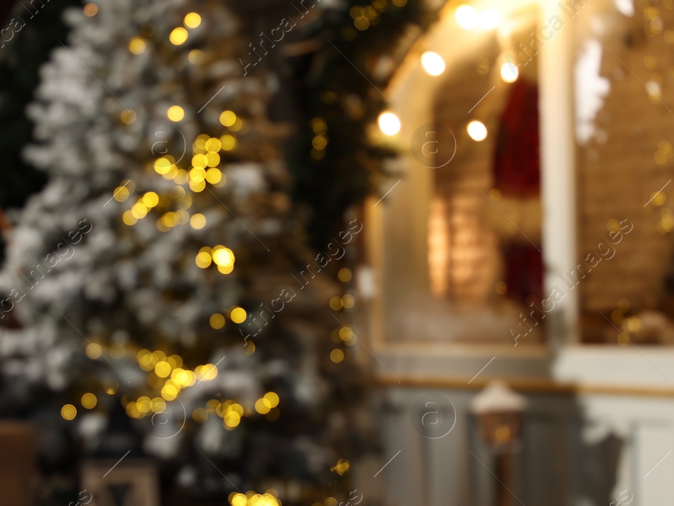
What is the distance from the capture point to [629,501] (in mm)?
4414

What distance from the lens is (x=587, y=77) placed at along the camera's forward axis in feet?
15.6

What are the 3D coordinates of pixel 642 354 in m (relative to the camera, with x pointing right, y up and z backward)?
(1.41, -0.47, -4.43)

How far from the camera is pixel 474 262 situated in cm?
537

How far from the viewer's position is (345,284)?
224 inches

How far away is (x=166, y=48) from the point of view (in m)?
4.17

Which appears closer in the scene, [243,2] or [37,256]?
[37,256]

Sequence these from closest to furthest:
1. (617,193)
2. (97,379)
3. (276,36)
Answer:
(97,379) < (617,193) < (276,36)

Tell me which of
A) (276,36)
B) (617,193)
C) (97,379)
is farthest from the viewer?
(276,36)

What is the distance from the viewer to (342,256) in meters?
5.64

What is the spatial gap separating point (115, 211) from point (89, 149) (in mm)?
312

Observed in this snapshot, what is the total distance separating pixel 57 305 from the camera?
3.87m

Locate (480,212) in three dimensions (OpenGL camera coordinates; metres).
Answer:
(0.80, 0.22, -5.34)

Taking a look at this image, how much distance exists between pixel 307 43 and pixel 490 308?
184 centimetres

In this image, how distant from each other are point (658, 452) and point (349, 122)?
90.3 inches

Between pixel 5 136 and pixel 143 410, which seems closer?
pixel 143 410

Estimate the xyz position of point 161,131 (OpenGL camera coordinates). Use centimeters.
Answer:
(-76, 52, -407)

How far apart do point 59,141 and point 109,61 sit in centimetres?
41

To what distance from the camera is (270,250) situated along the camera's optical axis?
4204 millimetres

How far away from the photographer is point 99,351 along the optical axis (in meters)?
3.98

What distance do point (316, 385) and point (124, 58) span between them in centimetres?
163

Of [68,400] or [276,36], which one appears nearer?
[68,400]

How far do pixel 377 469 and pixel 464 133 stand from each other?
204 cm
